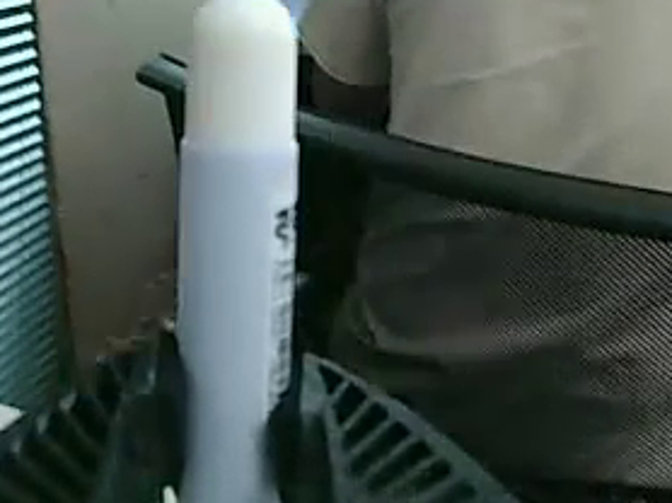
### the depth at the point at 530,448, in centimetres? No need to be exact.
Estimated at 87 centimetres.

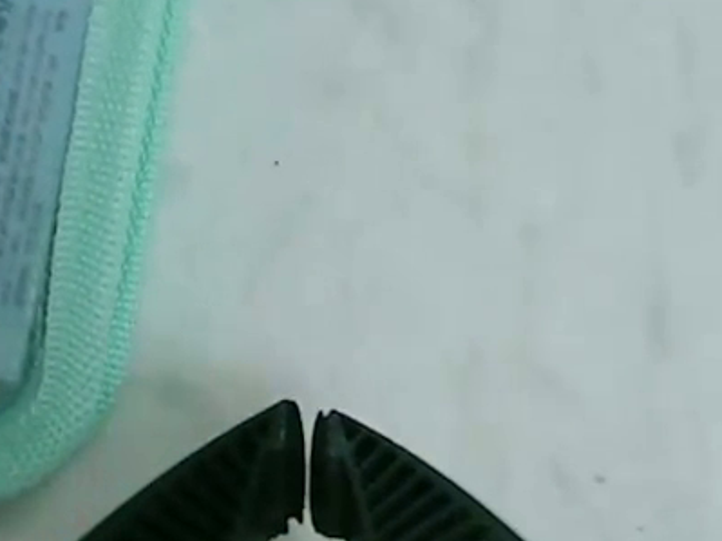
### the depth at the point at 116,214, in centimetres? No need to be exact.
Estimated at 15 centimetres.

